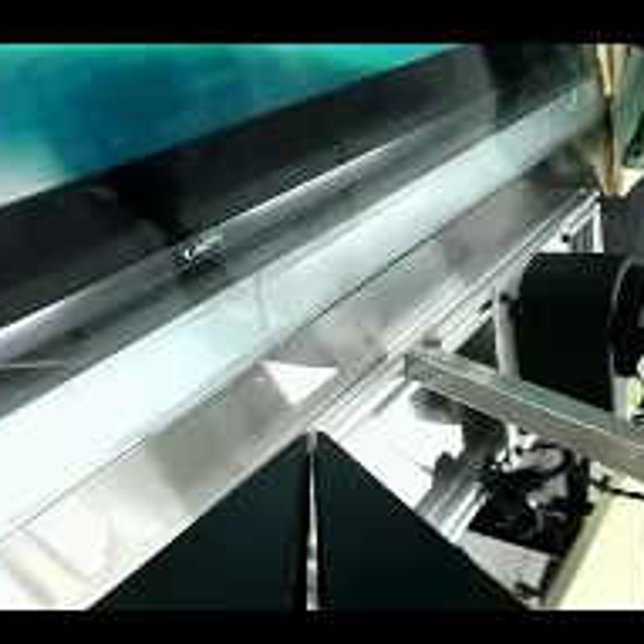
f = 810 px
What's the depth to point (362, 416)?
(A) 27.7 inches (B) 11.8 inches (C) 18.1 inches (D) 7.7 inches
C

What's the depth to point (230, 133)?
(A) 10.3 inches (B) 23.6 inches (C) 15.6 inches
C

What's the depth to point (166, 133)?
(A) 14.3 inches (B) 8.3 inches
A

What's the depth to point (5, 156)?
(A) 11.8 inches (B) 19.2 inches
A

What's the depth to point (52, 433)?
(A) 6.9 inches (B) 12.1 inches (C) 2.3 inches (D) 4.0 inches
B

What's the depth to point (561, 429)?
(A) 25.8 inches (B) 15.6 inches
B

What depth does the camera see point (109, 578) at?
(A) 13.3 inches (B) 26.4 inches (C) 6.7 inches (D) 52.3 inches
A

